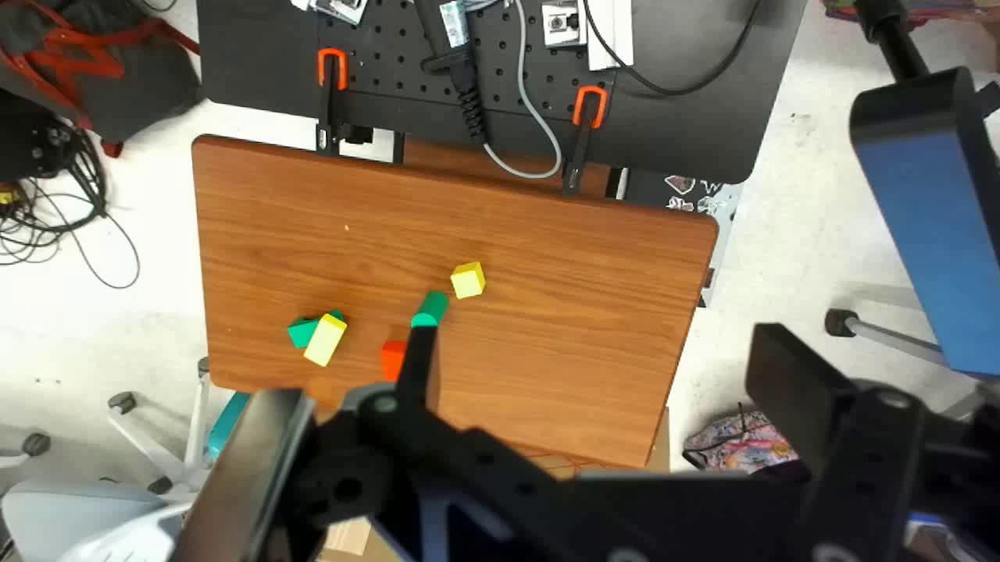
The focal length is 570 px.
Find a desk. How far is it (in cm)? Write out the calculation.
Pixel: (562, 358)
Edge pixels: (203, 262), (682, 344)
Apparent size = √((682 − 203)² + (344 − 262)²) = 486 px
Physical size ≈ 59.2 cm
Distance = focal length × physical size / apparent size = 570 × 59.2 / 486 = 69.4 cm
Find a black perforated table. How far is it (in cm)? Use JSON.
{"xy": [501, 77], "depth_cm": 57.5}
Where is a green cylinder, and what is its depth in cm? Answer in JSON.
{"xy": [431, 307], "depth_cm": 65.3}
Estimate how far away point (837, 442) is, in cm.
9.8
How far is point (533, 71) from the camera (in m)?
0.568
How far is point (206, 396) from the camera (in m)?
1.788
